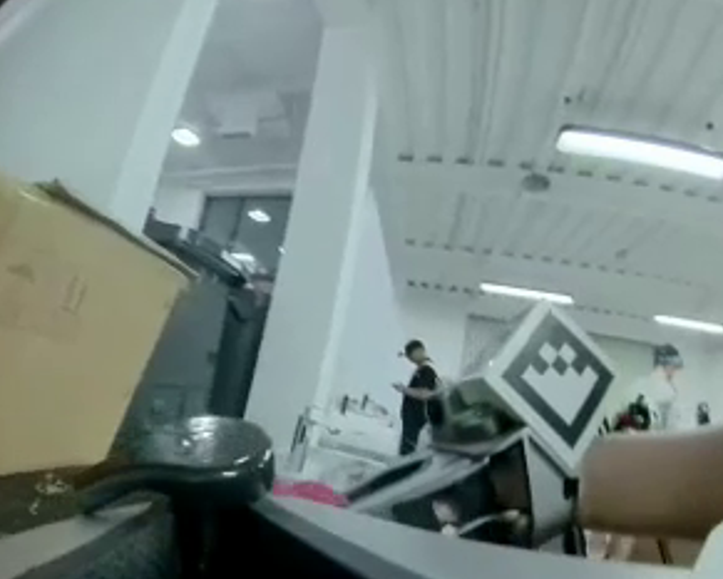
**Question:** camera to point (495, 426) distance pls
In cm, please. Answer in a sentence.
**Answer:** The z-distance from the camera to point (495, 426) is 19.2cm.

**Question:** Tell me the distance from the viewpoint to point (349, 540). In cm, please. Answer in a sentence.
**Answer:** The camera sees point (349, 540) at a depth of 7.9cm.

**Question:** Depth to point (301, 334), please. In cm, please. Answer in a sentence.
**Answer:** In this image, the depth of point (301, 334) is roughly 131.6cm.

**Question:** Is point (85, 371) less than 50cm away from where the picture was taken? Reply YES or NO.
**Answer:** YES

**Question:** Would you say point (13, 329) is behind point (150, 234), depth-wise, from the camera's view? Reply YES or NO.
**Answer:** NO

